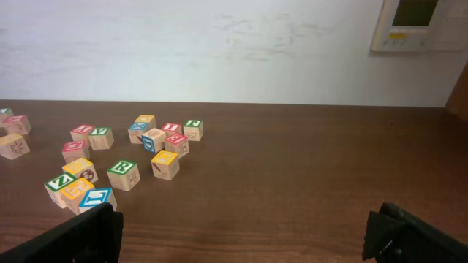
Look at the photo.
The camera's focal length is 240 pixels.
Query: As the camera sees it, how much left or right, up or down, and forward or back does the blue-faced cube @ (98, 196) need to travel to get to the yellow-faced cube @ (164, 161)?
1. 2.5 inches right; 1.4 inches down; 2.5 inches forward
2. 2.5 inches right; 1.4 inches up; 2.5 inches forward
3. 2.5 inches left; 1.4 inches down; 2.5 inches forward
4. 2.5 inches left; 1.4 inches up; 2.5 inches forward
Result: 2. 2.5 inches right; 1.4 inches up; 2.5 inches forward
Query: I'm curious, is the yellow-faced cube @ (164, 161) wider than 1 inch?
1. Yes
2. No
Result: 1. Yes
